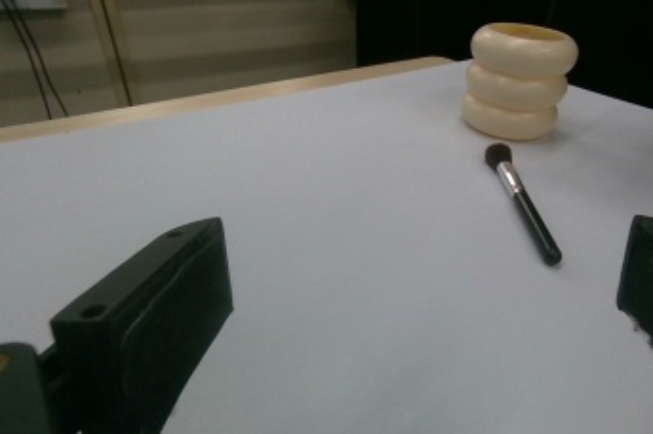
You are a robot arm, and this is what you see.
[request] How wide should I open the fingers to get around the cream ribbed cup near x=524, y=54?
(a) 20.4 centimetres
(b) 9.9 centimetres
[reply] (b) 9.9 centimetres
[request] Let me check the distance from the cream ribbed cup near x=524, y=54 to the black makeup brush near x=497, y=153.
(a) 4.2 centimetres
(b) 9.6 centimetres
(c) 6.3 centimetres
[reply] (b) 9.6 centimetres
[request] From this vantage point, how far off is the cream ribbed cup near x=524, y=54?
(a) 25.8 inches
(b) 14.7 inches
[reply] (b) 14.7 inches
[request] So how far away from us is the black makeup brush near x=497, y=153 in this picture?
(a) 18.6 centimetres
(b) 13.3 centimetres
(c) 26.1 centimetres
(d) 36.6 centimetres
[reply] (d) 36.6 centimetres
